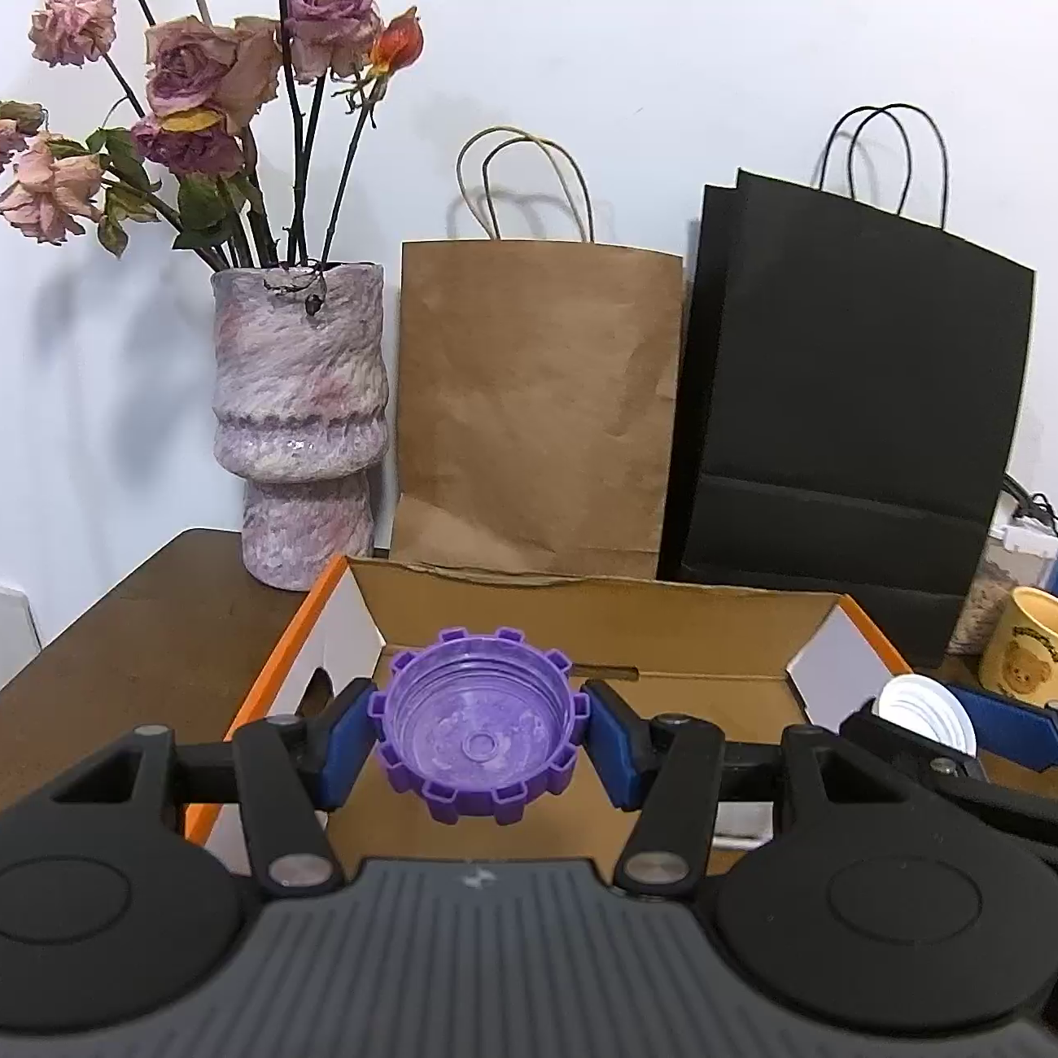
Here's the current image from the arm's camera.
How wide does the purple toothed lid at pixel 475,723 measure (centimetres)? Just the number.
4.9
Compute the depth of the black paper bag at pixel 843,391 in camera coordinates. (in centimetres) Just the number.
34.5
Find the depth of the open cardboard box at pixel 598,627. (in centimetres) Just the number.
38.2
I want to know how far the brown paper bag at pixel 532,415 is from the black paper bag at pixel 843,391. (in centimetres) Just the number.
22.3
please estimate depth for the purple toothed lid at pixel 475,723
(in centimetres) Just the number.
14.7
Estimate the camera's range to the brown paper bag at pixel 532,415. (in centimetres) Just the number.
43.2
